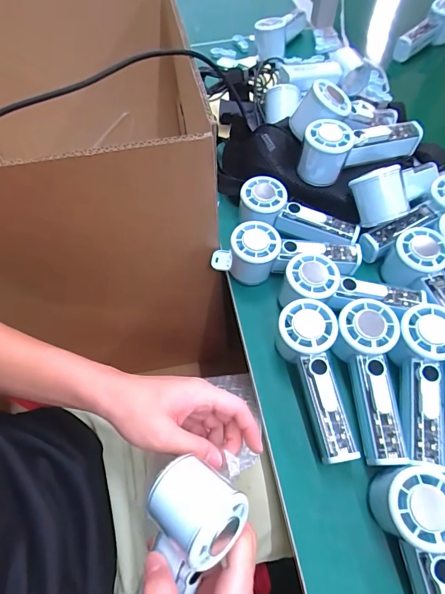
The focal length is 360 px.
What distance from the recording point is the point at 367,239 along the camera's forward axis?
0.442 meters

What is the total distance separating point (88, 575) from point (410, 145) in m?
0.583

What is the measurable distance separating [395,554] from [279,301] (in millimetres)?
264

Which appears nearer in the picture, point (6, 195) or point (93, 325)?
point (6, 195)

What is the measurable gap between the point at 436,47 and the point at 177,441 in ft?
2.867

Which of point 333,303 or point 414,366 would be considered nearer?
point 414,366

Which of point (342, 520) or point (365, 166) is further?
point (365, 166)

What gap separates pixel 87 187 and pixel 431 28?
29.08 inches

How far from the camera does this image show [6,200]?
354 mm

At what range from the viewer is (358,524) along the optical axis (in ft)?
1.078

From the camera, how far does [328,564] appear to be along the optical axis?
1.042ft

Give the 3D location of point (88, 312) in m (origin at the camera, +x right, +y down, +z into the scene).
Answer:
(-0.196, 0.023, 0.534)

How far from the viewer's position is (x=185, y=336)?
607 mm

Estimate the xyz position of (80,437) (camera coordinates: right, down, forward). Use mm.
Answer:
(-150, 148, 386)

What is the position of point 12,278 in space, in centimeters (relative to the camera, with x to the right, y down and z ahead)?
(-26.5, -2.4, 46.0)

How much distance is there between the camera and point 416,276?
403mm

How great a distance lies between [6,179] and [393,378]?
0.431m

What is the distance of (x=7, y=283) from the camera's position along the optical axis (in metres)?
0.467

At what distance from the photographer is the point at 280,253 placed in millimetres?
422

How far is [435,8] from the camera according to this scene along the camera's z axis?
0.684 m

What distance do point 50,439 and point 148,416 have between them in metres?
0.135

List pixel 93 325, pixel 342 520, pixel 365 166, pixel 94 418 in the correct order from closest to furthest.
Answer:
pixel 342 520, pixel 94 418, pixel 365 166, pixel 93 325

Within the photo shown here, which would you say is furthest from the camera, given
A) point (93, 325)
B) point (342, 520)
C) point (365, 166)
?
point (93, 325)
